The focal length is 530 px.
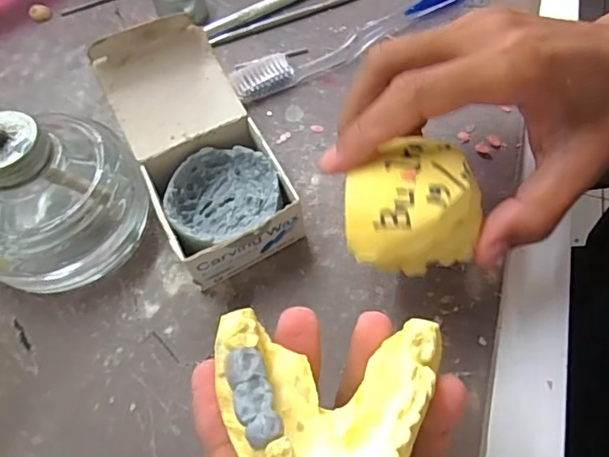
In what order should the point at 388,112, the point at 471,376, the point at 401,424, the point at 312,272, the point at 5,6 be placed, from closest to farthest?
the point at 401,424 → the point at 388,112 → the point at 471,376 → the point at 312,272 → the point at 5,6

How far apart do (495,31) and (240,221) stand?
135 millimetres

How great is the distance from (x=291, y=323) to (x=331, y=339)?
0.071m

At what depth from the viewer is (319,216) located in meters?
0.263

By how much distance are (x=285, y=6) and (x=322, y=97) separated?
7.7cm

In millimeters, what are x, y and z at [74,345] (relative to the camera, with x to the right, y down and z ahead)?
(-95, 47, 245)

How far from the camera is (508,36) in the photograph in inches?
7.45

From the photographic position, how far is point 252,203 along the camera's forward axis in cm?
24.7

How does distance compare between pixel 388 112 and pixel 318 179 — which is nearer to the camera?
pixel 388 112

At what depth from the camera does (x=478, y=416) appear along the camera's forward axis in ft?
0.721

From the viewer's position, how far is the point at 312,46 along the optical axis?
314 mm

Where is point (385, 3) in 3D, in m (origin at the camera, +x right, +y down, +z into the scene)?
(0.054, -0.147, 0.328)

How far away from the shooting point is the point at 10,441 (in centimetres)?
23.0

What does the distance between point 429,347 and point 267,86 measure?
18.2cm

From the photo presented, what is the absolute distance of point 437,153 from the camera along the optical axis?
209 millimetres

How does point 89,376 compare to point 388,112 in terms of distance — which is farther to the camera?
point 89,376

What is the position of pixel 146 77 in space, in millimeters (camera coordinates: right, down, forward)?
(-72, -71, 248)

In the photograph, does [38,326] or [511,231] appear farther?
[38,326]

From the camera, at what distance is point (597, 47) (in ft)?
0.650

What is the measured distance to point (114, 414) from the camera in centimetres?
23.2

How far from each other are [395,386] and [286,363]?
3.3 cm

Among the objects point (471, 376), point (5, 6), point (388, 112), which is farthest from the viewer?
point (5, 6)

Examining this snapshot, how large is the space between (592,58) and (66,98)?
10.60 inches
